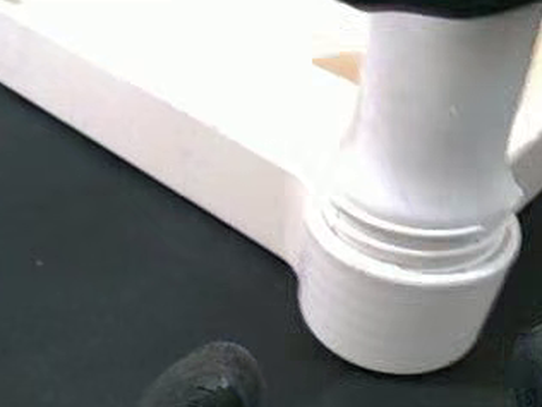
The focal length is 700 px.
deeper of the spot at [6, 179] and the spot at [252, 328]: The spot at [6, 179].
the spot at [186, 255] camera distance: 0.222 meters.
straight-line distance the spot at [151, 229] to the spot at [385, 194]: 0.092 meters.
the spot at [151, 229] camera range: 0.231 meters.
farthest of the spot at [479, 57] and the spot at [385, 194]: The spot at [385, 194].
